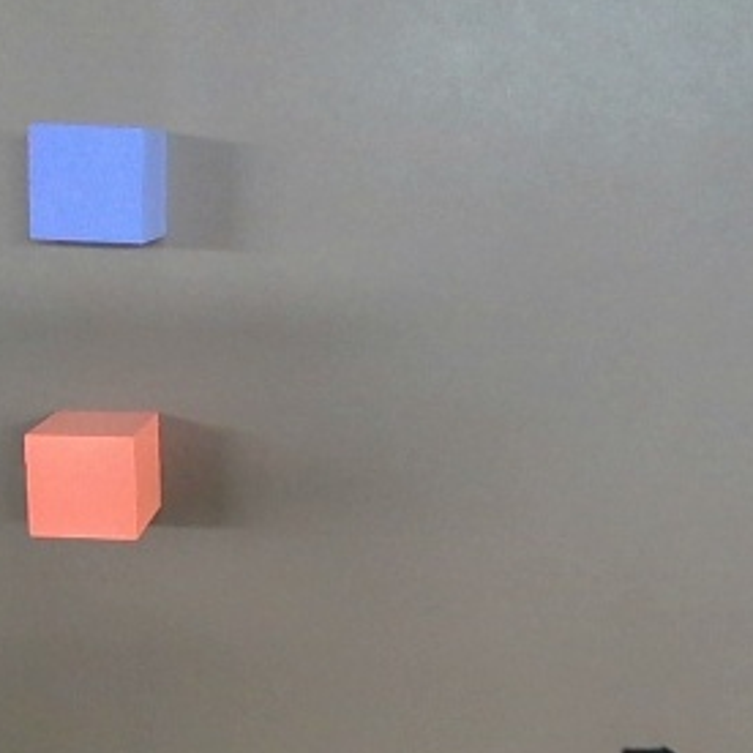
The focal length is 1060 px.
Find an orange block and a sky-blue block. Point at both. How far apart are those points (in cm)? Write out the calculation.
Orange block: at (91, 462), depth: about 58.6 cm
Sky-blue block: at (96, 178), depth: about 55.2 cm
Offset in the image plane: about 15.1 cm
Depth offset = 58.6 - 55.2 = 3.4 cm
Straight-line distance = sqrt(offset in the image plane^2 + depth offset^2) = sqrt(15.1^2 + 3.4^2) = 15.5 cm
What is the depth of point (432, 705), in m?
0.679
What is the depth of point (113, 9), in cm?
59.0
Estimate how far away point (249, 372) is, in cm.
63.4
